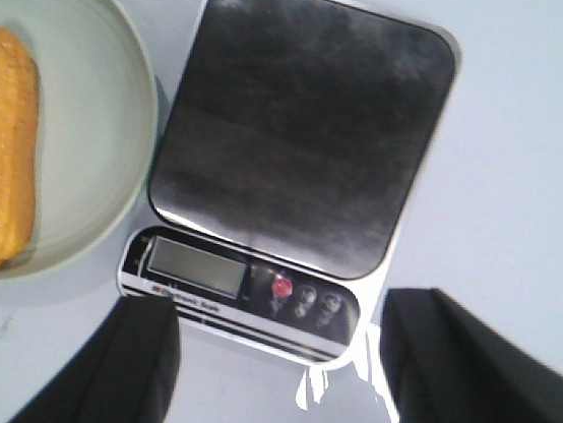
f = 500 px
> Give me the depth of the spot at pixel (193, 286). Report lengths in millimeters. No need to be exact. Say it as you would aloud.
two hundred eighty-nine millimetres
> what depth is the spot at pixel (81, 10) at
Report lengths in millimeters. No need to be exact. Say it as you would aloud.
two hundred eighty-nine millimetres
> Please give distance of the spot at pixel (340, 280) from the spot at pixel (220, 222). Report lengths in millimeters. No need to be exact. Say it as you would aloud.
seventy-three millimetres
